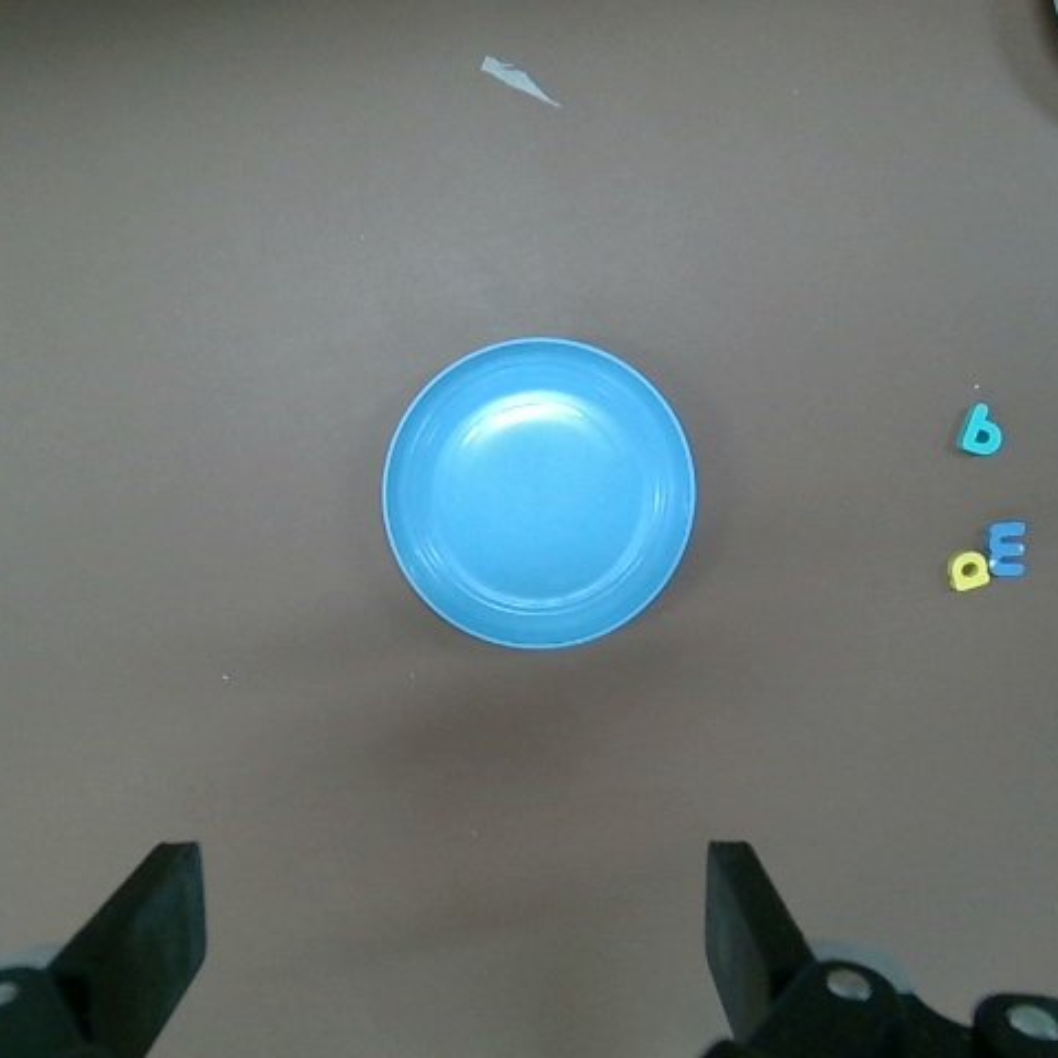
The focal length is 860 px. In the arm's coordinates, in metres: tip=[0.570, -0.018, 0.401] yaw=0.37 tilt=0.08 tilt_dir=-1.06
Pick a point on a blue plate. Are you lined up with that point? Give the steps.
Blue plate: at (541, 474)
Spot straight below the gripper: (489, 531)
Offset right in the picture ≈ 0.034 m
Offset up in the picture ≈ 0.036 m
Picture right, in the arm's axes = (cos(yaw), sin(yaw)) = (cos(0.37), sin(0.37)) = (0.932, 0.362)
Picture up, in the arm's axes = (-sin(yaw), cos(yaw)) = (-0.362, 0.932)
Move = offset right * picture right + offset up * picture up = 0.034 * (0.932, 0.362) + 0.036 * (-0.362, 0.932) = (0.019, 0.046) m
New position = tip + move = (0.570, -0.018) + (0.019, 0.046) = (0.589, 0.028) m
Distance to move = sqrt(0.019^2 + 0.046^2) = 0.050 m
Lined up (within 0.02 m)? 0.050 >= 0.02, so no
